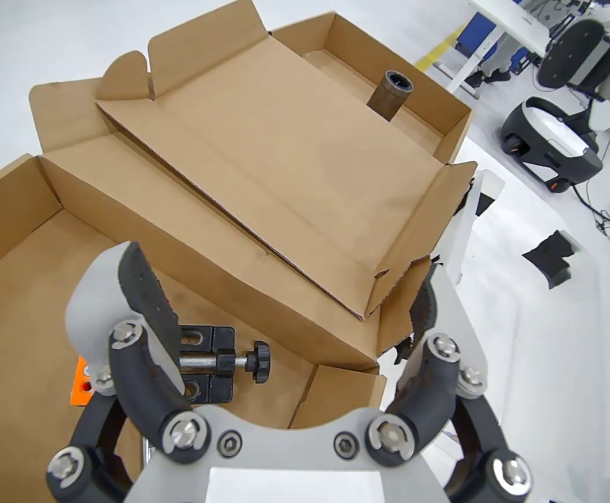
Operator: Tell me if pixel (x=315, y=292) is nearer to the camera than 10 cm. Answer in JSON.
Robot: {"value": false}
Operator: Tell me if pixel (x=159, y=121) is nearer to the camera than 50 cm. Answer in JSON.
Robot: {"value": true}
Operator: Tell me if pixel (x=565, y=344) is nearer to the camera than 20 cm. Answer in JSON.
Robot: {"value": false}
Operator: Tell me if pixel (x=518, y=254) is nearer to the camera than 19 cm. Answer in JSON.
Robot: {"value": false}
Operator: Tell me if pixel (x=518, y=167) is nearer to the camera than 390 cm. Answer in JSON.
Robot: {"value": true}
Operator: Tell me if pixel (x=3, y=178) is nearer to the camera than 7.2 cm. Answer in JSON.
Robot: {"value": false}
